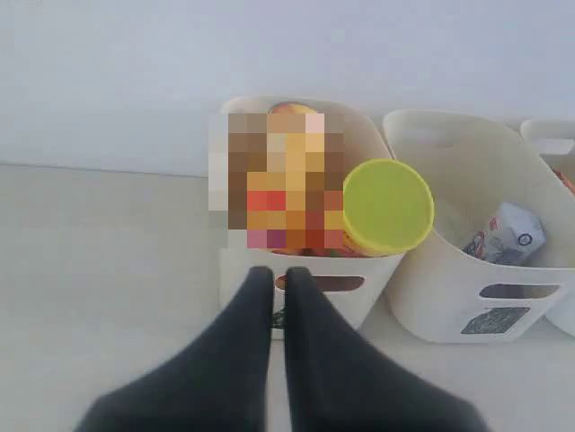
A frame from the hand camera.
| the spot at 105,157 camera distance | 590 millimetres. |
| the spot at 329,161 distance from lens | 560 millimetres. |
| the spot at 268,283 distance from lens | 103 millimetres. |
| the spot at 164,289 depth estimate | 488 millimetres. |
| spatial distance the spot at 268,283 to the spot at 276,120 | 423 millimetres. |
| range to the spot at 167,85 | 524 millimetres. |
| the spot at 276,120 z-depth | 512 millimetres. |
